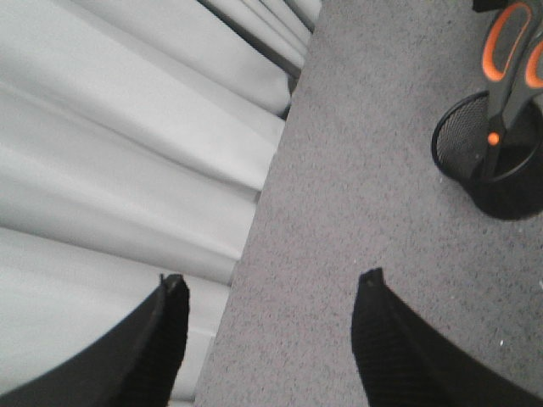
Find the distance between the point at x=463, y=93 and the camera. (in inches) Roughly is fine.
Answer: 20 in.
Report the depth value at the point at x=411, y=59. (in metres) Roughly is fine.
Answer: 0.58 m.
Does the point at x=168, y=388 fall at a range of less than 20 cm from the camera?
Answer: Yes.
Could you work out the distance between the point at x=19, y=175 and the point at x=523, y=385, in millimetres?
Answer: 502 mm.
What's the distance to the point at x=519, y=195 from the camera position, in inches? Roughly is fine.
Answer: 14 in.
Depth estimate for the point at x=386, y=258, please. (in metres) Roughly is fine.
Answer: 0.48 m.
